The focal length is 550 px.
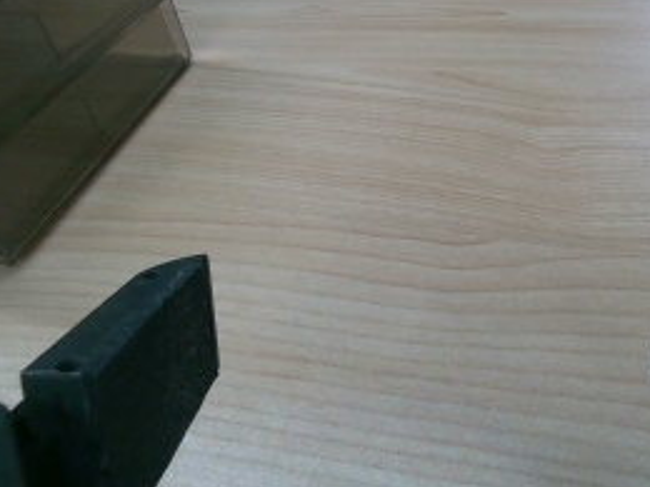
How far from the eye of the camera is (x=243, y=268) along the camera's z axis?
7.07 inches

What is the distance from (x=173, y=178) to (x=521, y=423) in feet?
0.502

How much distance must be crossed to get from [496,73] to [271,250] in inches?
5.04

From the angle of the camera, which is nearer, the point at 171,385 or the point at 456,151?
the point at 171,385

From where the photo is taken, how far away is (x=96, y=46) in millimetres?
216

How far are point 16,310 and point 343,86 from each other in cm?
15.0

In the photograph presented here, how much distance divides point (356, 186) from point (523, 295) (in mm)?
73

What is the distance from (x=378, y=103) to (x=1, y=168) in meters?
0.137

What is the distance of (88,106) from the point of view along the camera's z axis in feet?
0.710

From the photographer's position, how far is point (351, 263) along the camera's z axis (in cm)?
17.3

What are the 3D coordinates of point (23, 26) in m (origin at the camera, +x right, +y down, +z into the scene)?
(-0.096, -0.070, 0.187)

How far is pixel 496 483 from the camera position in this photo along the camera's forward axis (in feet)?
0.400

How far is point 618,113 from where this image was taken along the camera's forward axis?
0.199 meters

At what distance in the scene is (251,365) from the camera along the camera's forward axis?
0.155 m

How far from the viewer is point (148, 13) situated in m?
0.239

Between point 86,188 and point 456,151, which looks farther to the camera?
point 86,188

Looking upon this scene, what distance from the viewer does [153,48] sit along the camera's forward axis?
245 mm

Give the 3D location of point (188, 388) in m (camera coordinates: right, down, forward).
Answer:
(-0.021, 0.023, 0.089)

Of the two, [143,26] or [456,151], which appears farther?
[143,26]

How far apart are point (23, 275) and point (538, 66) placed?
0.215 meters

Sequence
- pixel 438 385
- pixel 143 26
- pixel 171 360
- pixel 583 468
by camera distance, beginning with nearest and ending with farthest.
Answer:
1. pixel 171 360
2. pixel 583 468
3. pixel 438 385
4. pixel 143 26

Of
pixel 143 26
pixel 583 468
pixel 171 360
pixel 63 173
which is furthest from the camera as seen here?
pixel 143 26

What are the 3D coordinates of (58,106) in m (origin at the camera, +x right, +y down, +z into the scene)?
(-0.093, -0.049, 0.204)
